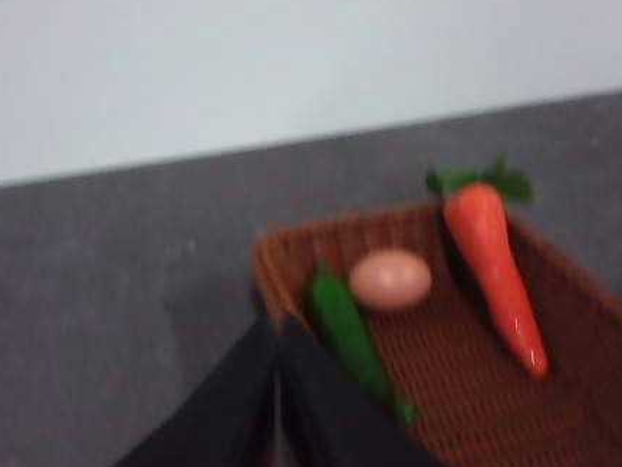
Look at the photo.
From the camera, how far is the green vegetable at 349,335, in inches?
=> It's roughly 16.2 inches from the lens.
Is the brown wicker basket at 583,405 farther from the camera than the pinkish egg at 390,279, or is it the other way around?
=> It would be the pinkish egg.
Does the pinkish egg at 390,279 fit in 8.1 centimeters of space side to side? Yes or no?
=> yes
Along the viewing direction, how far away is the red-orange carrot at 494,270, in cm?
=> It's about 44.4 centimeters away.
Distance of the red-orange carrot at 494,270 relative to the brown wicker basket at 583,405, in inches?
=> Just about 3.9 inches.
